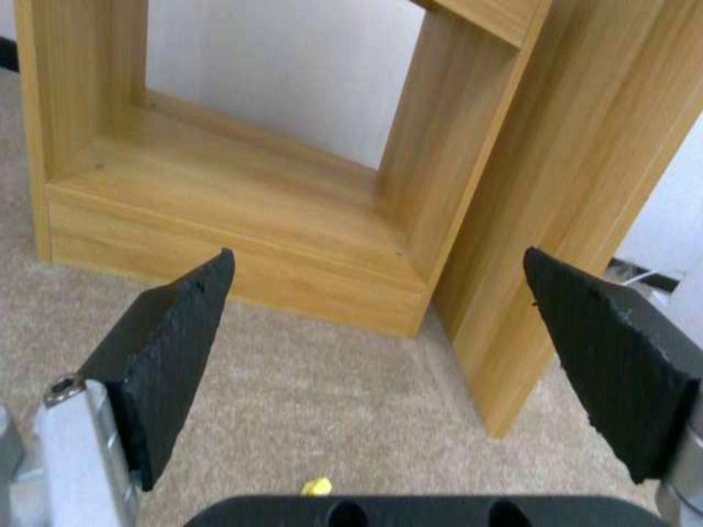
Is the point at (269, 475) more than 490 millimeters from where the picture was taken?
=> nope
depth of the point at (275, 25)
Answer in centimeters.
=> 84.1 centimeters
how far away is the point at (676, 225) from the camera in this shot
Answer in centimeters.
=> 131.2 centimeters
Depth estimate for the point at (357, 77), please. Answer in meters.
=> 0.917 meters
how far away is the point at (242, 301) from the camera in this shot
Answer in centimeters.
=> 56.1 centimeters
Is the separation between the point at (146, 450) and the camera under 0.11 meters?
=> yep
